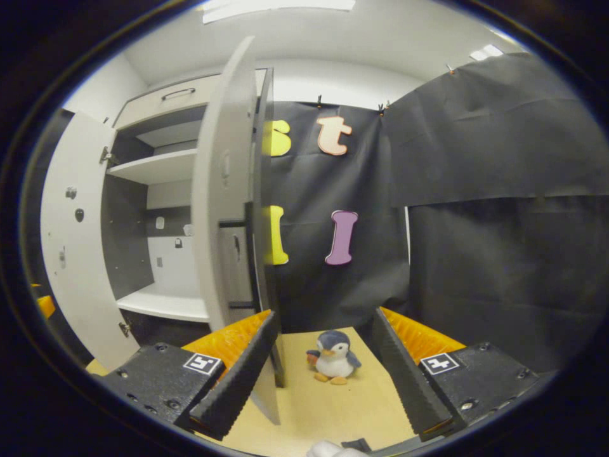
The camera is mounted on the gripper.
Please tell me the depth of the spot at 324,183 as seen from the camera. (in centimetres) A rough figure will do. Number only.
93
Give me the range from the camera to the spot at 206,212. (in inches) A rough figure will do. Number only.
6
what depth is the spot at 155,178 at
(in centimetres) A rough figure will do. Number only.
54
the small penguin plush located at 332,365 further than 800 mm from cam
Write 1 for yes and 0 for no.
0
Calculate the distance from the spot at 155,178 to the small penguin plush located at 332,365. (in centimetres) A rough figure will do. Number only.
88
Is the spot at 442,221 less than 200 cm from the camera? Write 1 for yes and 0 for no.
1
